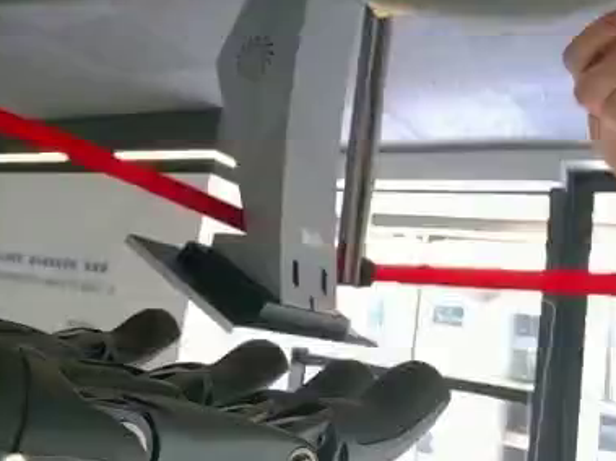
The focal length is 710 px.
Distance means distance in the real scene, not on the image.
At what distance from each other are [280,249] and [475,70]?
5.341ft

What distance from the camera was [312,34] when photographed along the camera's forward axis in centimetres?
137.3

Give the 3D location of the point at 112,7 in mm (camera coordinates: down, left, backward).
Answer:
(-799, 698, -2430)

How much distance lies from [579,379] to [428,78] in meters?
1.544

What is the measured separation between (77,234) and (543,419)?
8.119 feet

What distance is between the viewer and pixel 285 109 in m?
1.317

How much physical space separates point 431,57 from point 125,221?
1.812 m

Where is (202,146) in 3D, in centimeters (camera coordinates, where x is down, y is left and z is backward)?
(-41.1, 52.0, -340.1)

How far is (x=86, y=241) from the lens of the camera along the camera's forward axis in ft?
12.056

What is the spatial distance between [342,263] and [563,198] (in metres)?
2.229

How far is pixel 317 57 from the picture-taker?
1394mm

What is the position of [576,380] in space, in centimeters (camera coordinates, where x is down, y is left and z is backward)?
(66.8, -119.0, -326.7)

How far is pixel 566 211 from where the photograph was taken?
3486mm

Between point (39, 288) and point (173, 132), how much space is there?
1156mm

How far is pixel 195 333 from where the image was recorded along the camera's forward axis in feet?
10.953

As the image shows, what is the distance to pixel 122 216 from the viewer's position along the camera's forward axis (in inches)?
141.29

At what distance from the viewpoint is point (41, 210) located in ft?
12.845

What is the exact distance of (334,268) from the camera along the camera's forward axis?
56.02 inches
